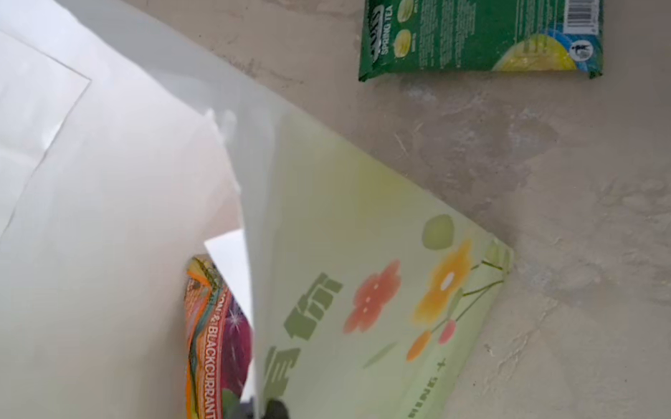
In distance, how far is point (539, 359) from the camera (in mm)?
301

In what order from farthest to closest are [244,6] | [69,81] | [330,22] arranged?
[244,6], [330,22], [69,81]

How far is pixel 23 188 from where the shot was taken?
188 mm

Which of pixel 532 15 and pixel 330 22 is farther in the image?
pixel 330 22

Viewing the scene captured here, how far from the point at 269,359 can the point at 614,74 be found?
294 mm

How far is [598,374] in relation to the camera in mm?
291

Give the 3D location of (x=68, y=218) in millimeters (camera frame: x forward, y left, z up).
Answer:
(205, 122, -4)

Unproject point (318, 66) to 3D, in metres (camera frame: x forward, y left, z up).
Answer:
(0.388, 0.016, 0.109)

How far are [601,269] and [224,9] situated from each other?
35.3 centimetres

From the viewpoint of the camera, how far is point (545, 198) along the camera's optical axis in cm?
31.4

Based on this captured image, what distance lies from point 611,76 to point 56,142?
30.8 cm

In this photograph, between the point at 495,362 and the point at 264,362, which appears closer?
the point at 264,362

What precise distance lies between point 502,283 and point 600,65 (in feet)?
0.428

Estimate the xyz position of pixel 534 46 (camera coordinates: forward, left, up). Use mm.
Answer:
(309, -116, 94)

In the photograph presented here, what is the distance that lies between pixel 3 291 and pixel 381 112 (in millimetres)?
263

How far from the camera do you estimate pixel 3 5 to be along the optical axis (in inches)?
5.82

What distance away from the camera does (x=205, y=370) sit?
252 millimetres

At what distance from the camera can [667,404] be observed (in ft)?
0.917

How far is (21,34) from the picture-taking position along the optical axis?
156 mm

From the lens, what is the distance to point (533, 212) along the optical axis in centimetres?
31.4

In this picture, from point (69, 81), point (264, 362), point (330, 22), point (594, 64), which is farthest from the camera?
point (330, 22)

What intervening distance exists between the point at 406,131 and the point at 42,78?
24.3 cm

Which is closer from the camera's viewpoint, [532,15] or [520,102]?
[532,15]
